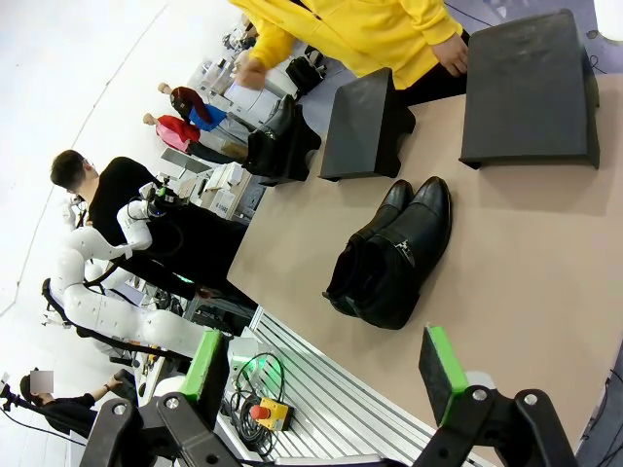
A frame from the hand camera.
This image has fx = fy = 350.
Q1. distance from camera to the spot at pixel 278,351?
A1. 105.1 centimetres

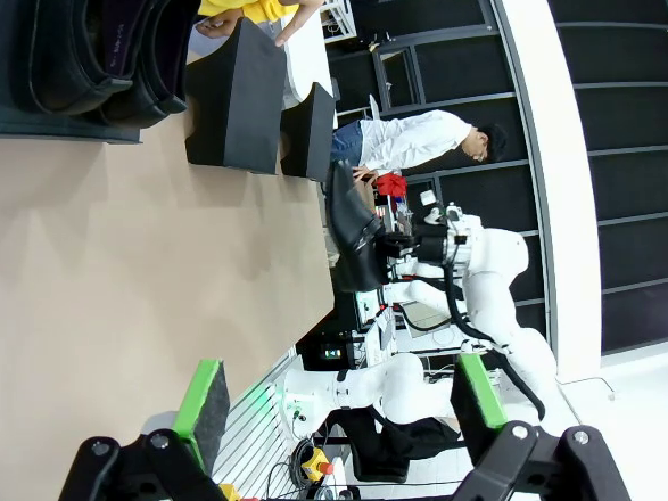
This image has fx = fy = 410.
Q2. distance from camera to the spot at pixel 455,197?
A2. 482.8 centimetres

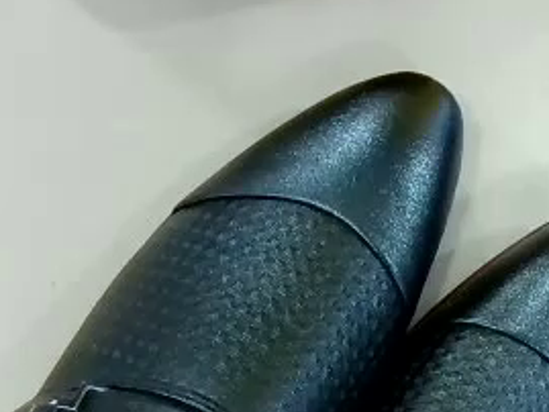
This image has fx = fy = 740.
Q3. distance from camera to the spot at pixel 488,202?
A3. 26.8 centimetres

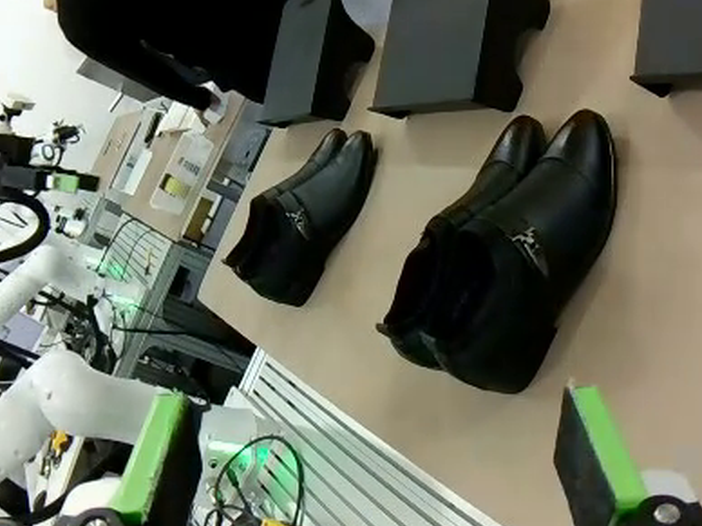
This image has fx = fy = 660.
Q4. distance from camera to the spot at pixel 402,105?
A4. 79.8 centimetres

